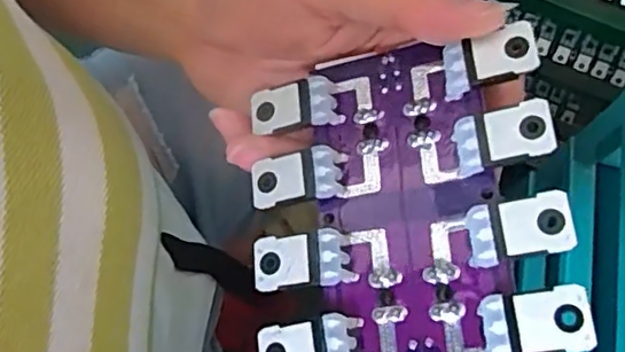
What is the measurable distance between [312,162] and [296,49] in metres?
0.04

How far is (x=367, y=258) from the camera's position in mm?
197

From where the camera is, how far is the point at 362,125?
20.9 centimetres

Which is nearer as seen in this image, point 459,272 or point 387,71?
point 459,272

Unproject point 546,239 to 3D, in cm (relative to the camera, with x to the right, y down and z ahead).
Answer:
(5.9, 1.6, 17.0)

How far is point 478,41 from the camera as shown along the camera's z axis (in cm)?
19.2

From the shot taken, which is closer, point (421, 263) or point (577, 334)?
point (577, 334)

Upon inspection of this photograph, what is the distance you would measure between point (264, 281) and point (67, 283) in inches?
3.10

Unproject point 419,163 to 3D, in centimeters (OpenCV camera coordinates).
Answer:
(3.1, -0.4, 19.9)

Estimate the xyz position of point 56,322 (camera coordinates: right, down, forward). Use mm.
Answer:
(-86, 49, 230)

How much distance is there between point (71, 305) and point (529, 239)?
154 millimetres

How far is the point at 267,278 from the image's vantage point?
19.9 centimetres

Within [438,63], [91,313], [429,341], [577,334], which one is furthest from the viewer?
[91,313]

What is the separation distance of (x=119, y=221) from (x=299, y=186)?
8.5 centimetres

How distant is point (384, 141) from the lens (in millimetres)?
205

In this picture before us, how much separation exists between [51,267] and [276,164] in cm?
8.8

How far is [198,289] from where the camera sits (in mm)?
463

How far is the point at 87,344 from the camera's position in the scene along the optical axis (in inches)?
9.40

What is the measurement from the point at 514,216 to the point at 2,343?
6.30 inches

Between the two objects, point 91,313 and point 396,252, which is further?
point 91,313

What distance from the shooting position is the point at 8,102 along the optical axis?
0.22 m

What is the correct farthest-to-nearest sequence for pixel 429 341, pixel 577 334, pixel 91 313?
1. pixel 91 313
2. pixel 429 341
3. pixel 577 334

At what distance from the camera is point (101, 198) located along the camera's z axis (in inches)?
9.74
